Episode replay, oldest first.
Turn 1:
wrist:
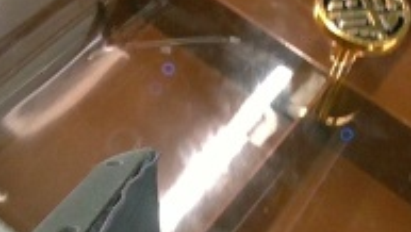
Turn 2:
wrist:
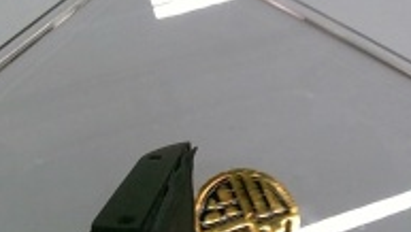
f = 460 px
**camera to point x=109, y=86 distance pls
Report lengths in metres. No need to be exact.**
Close to 0.21 m.

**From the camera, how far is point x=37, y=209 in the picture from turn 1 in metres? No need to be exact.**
I'd say 0.21 m.

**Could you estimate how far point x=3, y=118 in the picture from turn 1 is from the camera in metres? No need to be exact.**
About 0.23 m from the camera.

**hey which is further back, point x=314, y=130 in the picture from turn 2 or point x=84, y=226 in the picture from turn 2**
I'd go with point x=314, y=130 in the picture from turn 2.

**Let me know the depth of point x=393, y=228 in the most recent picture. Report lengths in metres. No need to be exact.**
I'd estimate 0.18 m.

